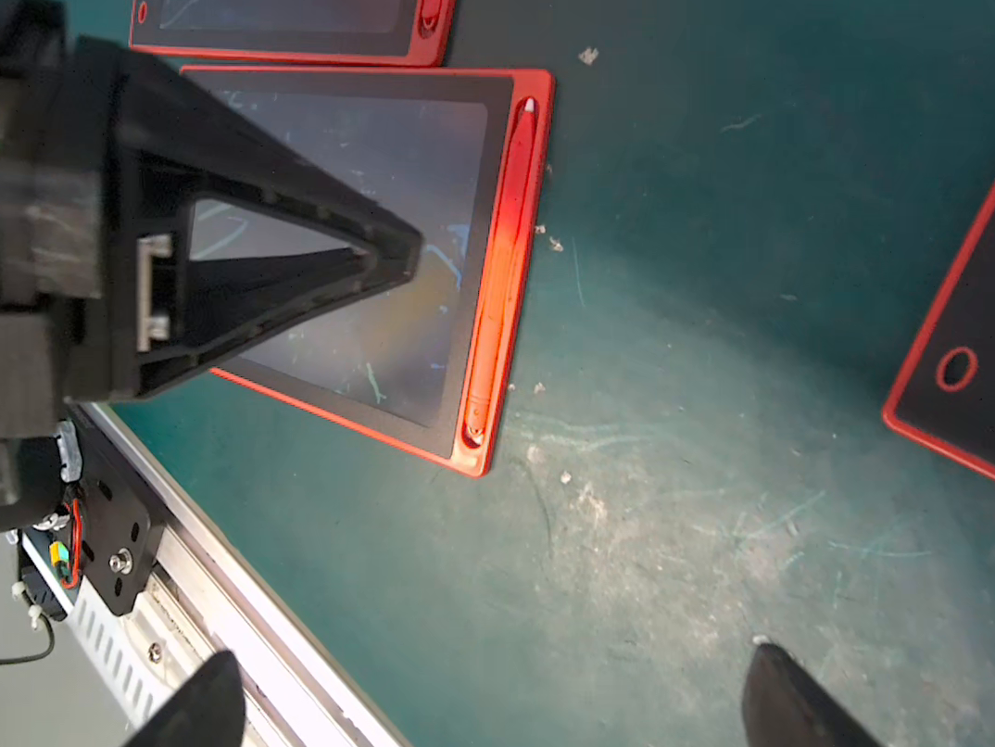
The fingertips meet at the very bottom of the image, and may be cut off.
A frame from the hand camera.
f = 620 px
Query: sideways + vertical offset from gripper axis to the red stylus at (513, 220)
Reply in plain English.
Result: In the tool frame, pointing the fingers straight at the red stylus at (513, 220) calls for a shift of 0.4 in right and 0.8 in up.
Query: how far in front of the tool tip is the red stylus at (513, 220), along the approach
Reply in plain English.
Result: The approach-axis offset between the TCP and the red stylus at (513, 220) is 6.5 in.
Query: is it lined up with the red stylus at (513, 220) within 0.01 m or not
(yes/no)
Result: no
